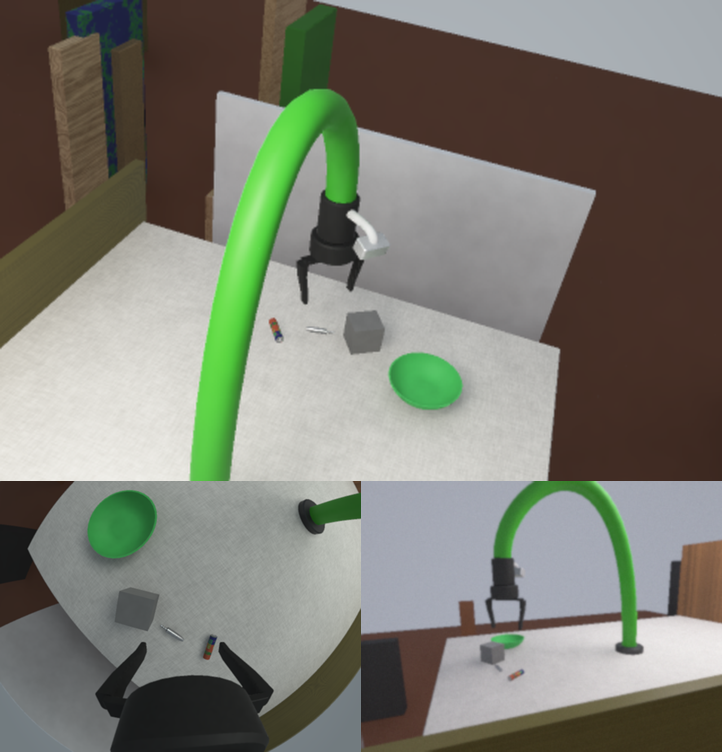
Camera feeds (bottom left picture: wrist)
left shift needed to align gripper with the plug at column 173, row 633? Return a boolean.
true

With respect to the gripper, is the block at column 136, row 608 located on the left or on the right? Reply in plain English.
With the gripper as reference, the block at column 136, row 608 sits to the left.

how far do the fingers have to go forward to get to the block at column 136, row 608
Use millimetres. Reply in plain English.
The forward offset of the block at column 136, row 608 from the gripper's fingertips along the gripper's pointing direction is 60 mm.

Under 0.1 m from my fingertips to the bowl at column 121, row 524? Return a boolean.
false

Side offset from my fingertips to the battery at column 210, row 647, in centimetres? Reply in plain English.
The side-to-side move that centers the gripper on the battery at column 210, row 647 is 5.4 cm right.

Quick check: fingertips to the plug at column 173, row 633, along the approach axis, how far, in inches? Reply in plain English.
Along the gripper's pointing direction, the plug at column 173, row 633 lies ahead of the fingertips by 4.0 in.

